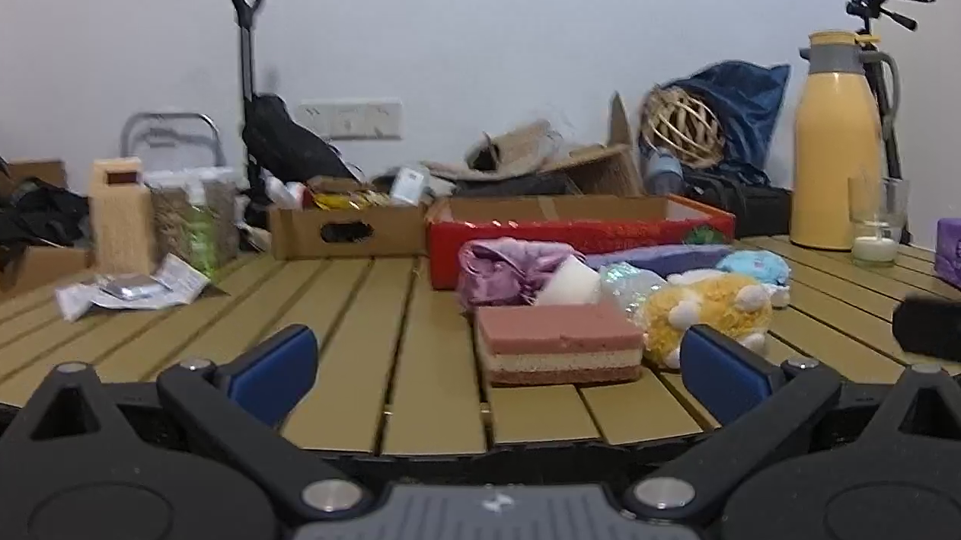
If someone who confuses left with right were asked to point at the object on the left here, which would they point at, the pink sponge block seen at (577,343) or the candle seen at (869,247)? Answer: The candle
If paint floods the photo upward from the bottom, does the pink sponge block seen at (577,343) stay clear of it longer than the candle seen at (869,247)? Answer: No
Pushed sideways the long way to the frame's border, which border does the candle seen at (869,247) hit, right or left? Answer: Left
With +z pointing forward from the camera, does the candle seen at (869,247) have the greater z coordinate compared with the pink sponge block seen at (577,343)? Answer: Yes
